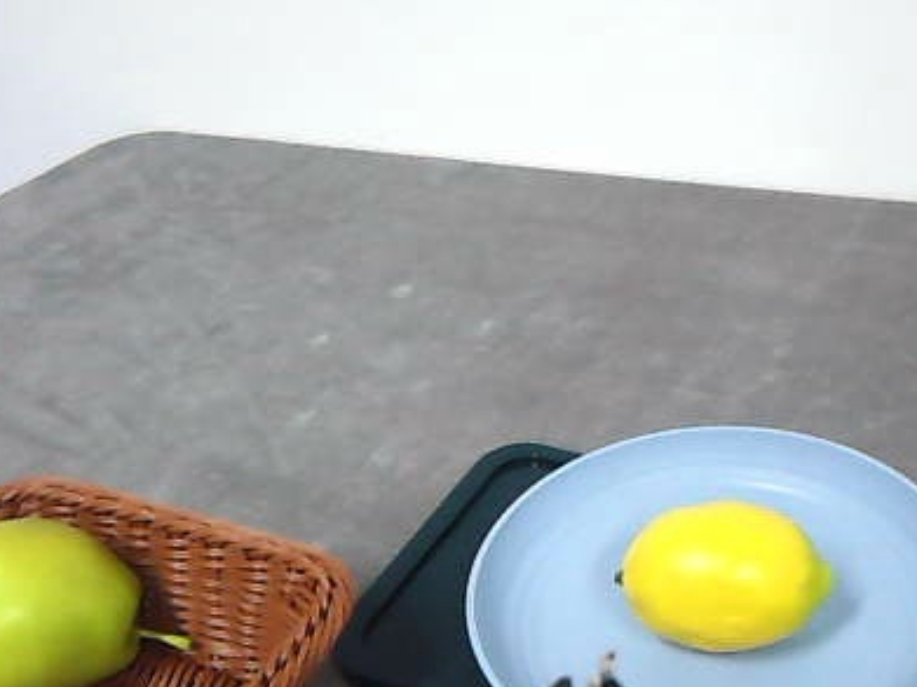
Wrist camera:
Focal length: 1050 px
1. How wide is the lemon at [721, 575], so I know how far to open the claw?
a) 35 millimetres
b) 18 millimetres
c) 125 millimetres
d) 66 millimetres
d
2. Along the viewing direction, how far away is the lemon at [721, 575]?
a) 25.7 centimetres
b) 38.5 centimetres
b
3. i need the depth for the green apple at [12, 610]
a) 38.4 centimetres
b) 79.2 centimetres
a
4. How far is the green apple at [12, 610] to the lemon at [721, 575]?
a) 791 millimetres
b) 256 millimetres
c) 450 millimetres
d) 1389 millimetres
b
